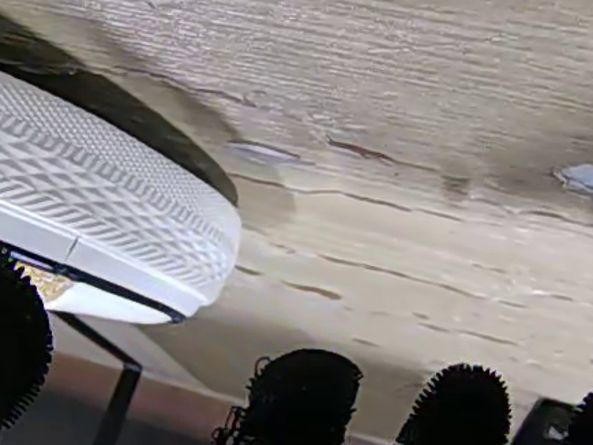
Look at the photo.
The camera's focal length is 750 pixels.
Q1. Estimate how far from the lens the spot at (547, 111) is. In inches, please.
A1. 5.0 in.

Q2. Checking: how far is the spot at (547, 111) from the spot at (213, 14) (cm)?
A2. 5.9 cm.

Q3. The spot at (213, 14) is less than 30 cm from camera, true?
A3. Yes.

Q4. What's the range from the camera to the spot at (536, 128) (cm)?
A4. 13.2 cm.

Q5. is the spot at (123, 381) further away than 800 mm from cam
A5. No.

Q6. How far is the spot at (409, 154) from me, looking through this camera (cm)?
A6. 15.4 cm.

